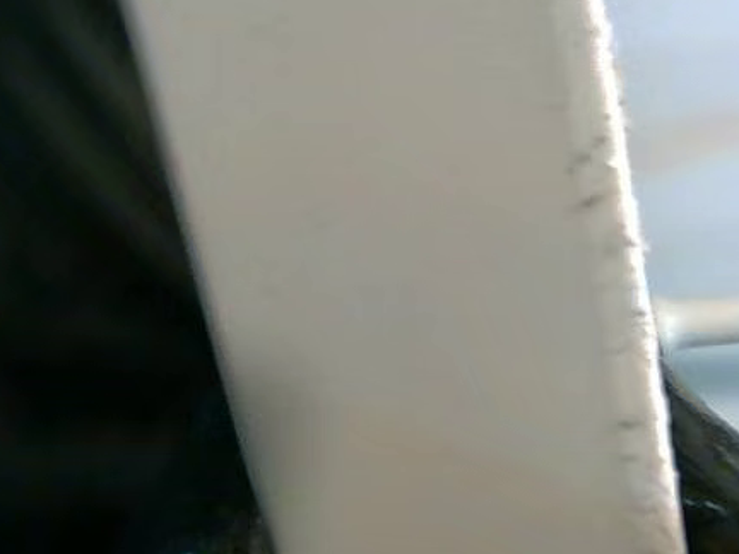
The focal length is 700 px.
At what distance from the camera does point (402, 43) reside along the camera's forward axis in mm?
57

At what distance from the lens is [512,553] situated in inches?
2.44

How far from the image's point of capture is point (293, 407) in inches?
2.39

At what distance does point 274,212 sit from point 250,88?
0.43 inches

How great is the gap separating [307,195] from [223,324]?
0.047 feet

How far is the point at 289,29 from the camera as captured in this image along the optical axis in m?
0.06

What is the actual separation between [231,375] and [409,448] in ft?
0.06

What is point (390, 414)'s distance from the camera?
0.198 ft

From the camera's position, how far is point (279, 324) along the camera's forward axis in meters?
0.06

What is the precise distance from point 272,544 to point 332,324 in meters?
0.02

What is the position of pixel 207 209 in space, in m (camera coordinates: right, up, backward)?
(-0.014, 0.006, -0.061)

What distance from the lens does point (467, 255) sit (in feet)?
0.19

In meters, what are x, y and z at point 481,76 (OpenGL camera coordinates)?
(0.009, 0.017, -0.057)

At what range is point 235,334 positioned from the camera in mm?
62

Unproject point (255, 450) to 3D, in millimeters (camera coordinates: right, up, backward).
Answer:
(-10, -15, -62)

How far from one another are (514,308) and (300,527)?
2.7cm

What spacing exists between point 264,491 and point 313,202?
26 mm

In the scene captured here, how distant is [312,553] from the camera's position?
2.48 inches
